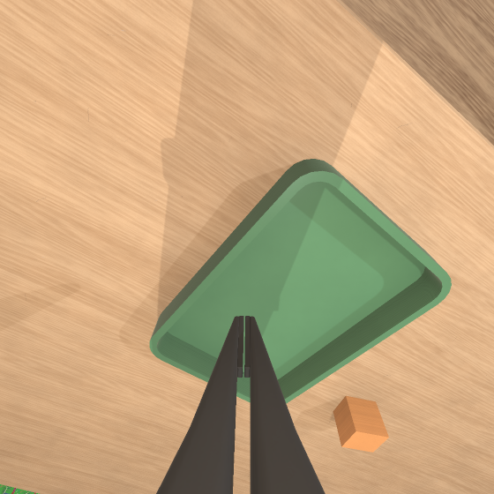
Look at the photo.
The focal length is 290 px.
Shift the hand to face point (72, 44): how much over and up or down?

Adjust 100 mm left and 117 mm up.

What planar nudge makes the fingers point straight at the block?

Move 123 mm right and 223 mm down to align with the block.

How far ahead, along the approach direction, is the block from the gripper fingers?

75 mm ahead.

